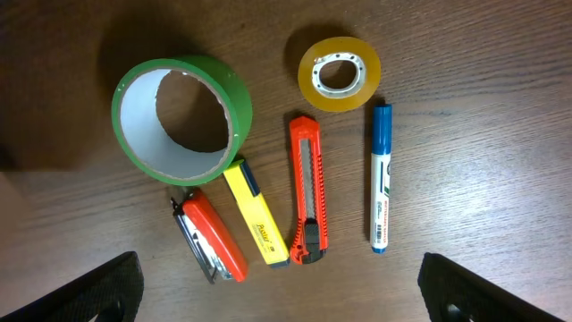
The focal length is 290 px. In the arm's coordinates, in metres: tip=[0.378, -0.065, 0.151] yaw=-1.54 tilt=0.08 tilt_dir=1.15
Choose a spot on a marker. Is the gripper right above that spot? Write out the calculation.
Marker: at (382, 111)
Spot straight below the gripper: (297, 131)
Offset right in the picture ≈ 0.064 m
Offset up in the picture ≈ 0.018 m
Picture right, in the arm's axes = (cos(yaw), sin(yaw)) = (cos(-1.54), sin(-1.54)) = (0.031, -1.000)
Picture up, in the arm's axes = (-sin(yaw), cos(yaw)) = (1.000, 0.031)
Move = offset right × picture right + offset up × picture up = 0.064 × (0.031, -1.000) + 0.018 × (1.000, 0.031) = (0.020, -0.063) m
Goal = tip + move = (0.378, -0.065) + (0.020, -0.063) = (0.398, -0.128) m
Length of the move = √(0.020² + (-0.063)²) = 0.066 m
Lined up (within 0.02 m)? 0.066 ≥ 0.02, so no
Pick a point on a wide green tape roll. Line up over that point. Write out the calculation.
Wide green tape roll: at (183, 166)
Spot straight below the gripper: (297, 131)
Offset right in the picture ≈ -0.089 m
Offset up in the picture ≈ -0.024 m
Picture right, in the arm's axes = (cos(yaw), sin(yaw)) = (cos(-1.54), sin(-1.54)) = (0.031, -1.000)
Picture up, in the arm's axes = (-sin(yaw), cos(yaw)) = (1.000, 0.031)
Move = offset right × picture right + offset up × picture up = -0.089 × (0.031, -1.000) + (-0.024) × (1.000, 0.031) = (-0.027, 0.088) m
Goal = tip + move = (0.378, -0.065) + (-0.027, 0.088) = (0.351, 0.023) m
Length of the move = √((-0.027)² + 0.088²) = 0.092 m
Lined up before the move (within 0.02 m)? 0.092 ≥ 0.02, so no
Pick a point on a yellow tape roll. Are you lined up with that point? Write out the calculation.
Yellow tape roll: at (338, 48)
Spot straight below the gripper: (297, 131)
Offset right in the picture ≈ 0.027 m
Offset up in the picture ≈ 0.062 m
Picture right, in the arm's axes = (cos(yaw), sin(yaw)) = (cos(-1.54), sin(-1.54)) = (0.031, -1.000)
Picture up, in the arm's axes = (-sin(yaw), cos(yaw)) = (1.000, 0.031)
Move = offset right × picture right + offset up × picture up = 0.027 × (0.031, -1.000) + 0.062 × (1.000, 0.031) = (0.063, -0.025) m
Goal = tip + move = (0.378, -0.065) + (0.063, -0.025) = (0.441, -0.090) m
Length of the move = √(0.063² + (-0.025)²) = 0.068 m
Lined up (within 0.02 m)? 0.068 ≥ 0.02, so no
